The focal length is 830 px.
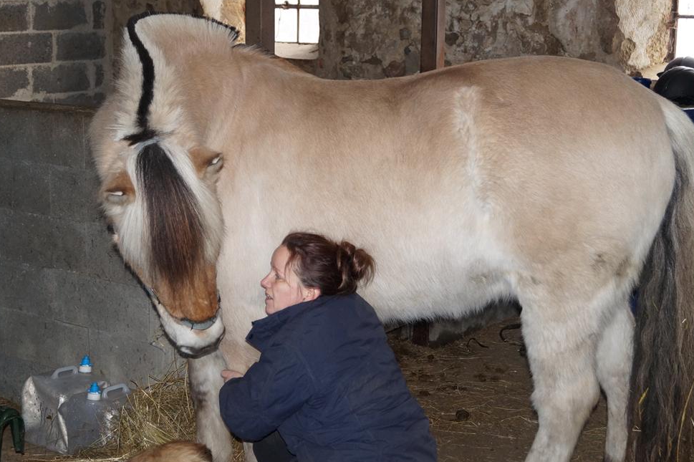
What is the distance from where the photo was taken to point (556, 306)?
279cm

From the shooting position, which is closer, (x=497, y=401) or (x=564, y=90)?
(x=564, y=90)

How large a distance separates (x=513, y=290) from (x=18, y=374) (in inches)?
109

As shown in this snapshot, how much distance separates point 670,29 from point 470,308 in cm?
387

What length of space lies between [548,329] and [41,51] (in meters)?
5.69

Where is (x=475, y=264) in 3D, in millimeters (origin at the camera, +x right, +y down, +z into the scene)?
(436, 114, 2834)

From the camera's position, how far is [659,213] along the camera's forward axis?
114 inches

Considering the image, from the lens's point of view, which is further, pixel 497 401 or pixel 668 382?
pixel 497 401

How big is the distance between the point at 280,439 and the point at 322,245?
80cm

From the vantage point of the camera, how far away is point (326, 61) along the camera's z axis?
6800 millimetres

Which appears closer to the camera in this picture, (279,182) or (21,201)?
(279,182)

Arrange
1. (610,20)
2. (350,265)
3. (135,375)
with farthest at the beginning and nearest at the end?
(610,20) → (135,375) → (350,265)

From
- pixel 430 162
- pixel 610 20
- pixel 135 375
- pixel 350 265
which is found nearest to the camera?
pixel 350 265

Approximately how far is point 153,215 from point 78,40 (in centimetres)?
565

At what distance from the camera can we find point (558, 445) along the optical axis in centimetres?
289

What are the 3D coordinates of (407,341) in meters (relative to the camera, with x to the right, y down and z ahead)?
(0.37, 0.67, 5.07)

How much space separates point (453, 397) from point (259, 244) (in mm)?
1913

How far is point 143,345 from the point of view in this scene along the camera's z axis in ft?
12.3

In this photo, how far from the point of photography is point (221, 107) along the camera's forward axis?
112 inches

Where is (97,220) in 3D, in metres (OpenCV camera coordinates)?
(-1.15, -0.05, 3.81)

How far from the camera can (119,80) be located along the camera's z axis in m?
2.70

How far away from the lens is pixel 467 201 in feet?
9.13

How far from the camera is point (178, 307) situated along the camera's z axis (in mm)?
2427
